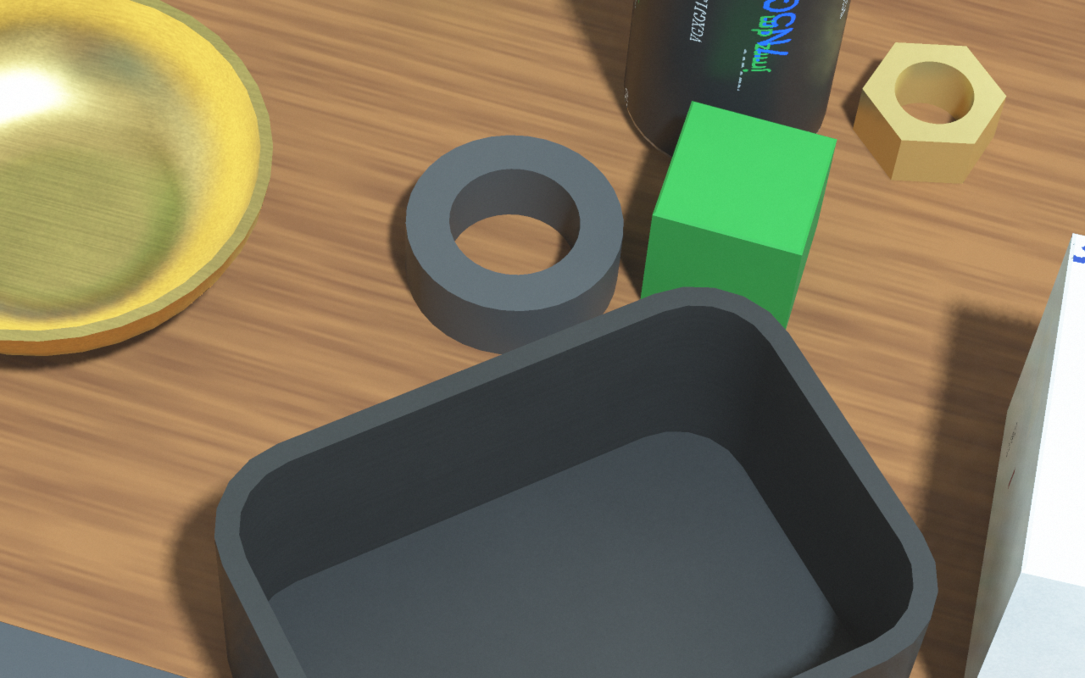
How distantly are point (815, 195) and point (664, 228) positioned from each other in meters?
0.037

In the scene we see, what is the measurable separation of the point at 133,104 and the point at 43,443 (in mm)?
97

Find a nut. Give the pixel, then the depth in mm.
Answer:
[937,86], 689 mm

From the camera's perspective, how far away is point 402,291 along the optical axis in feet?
2.146

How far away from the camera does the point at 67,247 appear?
65.2 centimetres

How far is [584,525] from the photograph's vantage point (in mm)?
616

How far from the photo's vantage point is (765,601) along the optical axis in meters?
0.608

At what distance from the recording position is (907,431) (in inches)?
25.15

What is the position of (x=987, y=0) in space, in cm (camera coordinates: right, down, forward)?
(12.0, -9.2, 71.7)

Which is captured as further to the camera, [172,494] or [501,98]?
[501,98]

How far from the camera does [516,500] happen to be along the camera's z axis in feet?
2.031

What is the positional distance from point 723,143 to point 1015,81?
10.5 centimetres

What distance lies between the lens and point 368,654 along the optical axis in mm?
595

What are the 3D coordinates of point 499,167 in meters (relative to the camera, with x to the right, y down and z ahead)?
(-0.011, -0.042, 0.653)

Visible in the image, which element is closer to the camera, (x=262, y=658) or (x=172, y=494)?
(x=262, y=658)

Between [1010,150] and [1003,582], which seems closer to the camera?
[1003,582]

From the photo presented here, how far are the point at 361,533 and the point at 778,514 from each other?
9.8 centimetres

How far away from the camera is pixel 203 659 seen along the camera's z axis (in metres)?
0.596
